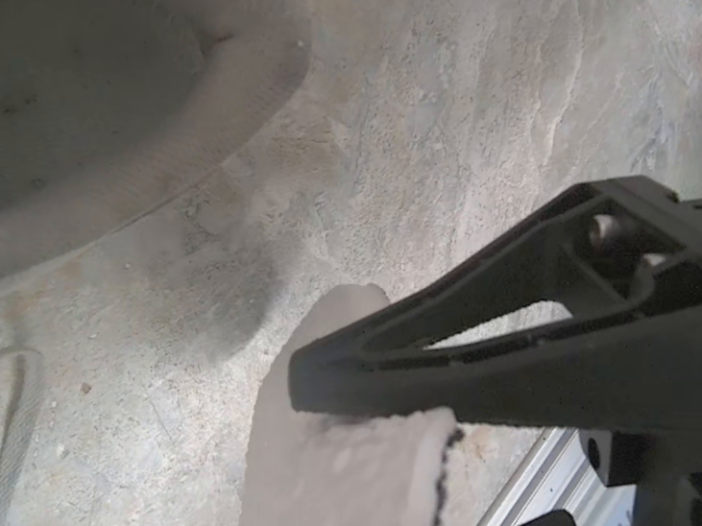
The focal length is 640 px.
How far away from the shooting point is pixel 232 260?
27.2 cm

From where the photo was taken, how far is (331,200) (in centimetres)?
29.6

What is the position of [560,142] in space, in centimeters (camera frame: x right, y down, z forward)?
(12.2, -6.4, 37.8)

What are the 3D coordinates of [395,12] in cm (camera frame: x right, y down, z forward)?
(2.1, -10.7, 30.8)

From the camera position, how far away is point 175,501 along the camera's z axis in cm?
26.4

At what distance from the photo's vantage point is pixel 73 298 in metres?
0.239

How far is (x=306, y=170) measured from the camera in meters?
0.288

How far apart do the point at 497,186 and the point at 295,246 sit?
128 millimetres

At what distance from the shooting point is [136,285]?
0.824 feet

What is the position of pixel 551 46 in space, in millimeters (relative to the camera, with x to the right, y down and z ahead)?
(113, -112, 367)

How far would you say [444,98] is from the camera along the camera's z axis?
32.8 centimetres

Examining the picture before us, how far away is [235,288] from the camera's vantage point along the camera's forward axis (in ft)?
0.896

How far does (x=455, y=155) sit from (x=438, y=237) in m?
0.041

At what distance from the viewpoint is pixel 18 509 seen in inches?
9.19

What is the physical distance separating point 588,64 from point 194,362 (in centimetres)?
27.9
